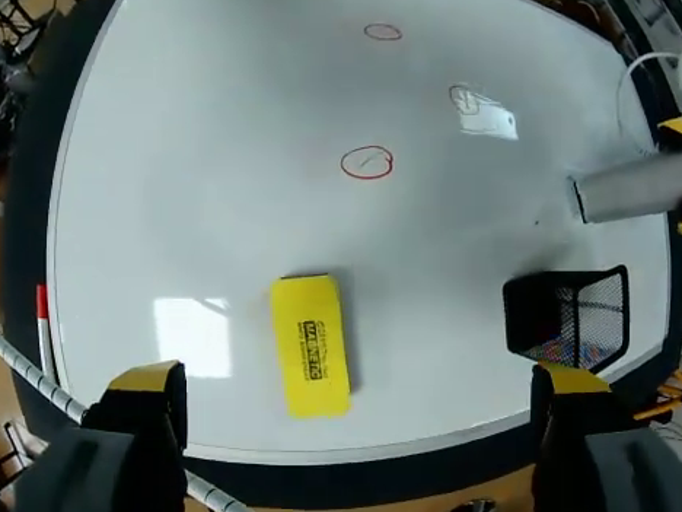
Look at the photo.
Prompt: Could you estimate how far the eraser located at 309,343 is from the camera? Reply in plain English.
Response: The depth of the eraser located at 309,343 is 216 mm.

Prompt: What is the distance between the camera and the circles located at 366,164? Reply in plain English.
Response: The estimated depth of the circles located at 366,164 from the camera is 252 mm.

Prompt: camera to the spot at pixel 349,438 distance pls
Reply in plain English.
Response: From the look of it, the spot at pixel 349,438 is 241 mm from the camera.

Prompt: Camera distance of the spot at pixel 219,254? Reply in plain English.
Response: Looking through the camera, the spot at pixel 219,254 is about 238 mm away.

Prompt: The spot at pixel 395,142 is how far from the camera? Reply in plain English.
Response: The depth of the spot at pixel 395,142 is 255 mm.

